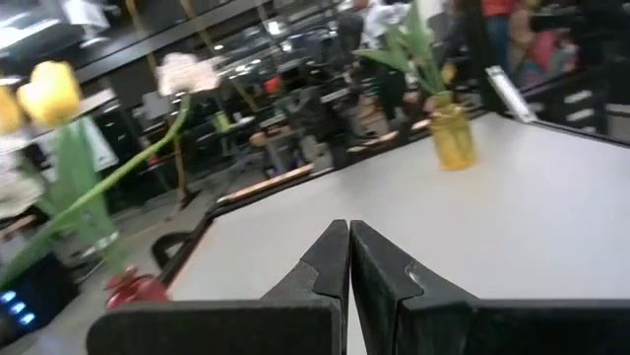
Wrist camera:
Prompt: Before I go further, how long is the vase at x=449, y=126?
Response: About 13.3 cm.

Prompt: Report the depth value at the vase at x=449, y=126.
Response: I'd say 52.6 cm.

